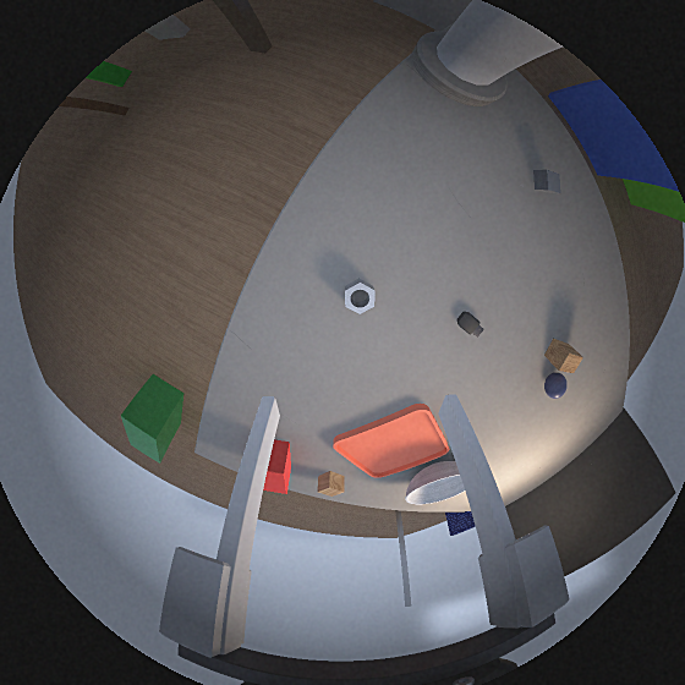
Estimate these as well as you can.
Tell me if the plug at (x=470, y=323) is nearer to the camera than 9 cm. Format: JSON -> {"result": false}
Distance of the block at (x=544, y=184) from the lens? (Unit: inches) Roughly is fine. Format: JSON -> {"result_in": 5}
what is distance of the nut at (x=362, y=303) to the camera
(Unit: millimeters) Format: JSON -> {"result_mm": 206}
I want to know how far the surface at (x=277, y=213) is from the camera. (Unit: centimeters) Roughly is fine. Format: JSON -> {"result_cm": 85}
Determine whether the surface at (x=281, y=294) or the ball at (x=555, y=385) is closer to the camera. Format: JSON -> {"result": "surface at (x=281, y=294)"}
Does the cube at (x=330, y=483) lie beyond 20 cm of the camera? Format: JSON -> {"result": true}
